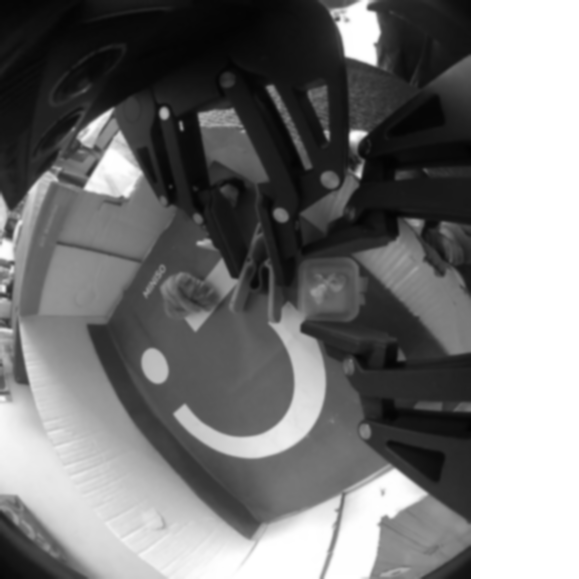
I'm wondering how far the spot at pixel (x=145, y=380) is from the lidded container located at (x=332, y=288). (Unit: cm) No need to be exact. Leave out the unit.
17
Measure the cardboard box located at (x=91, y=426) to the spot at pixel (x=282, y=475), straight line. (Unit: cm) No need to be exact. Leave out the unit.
15
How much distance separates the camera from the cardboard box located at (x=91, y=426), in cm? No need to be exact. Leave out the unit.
11
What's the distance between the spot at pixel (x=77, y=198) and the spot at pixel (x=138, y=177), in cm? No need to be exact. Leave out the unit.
5
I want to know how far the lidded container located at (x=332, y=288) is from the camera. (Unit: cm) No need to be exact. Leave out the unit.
11
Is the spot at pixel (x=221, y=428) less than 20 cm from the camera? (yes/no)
Yes
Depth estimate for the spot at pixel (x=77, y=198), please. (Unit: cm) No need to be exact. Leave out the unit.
11
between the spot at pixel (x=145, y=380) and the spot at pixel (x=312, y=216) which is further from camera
spot at pixel (x=145, y=380)
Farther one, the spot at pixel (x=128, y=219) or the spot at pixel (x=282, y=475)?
spot at pixel (x=128, y=219)
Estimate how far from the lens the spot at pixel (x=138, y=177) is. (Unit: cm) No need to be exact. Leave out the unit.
14
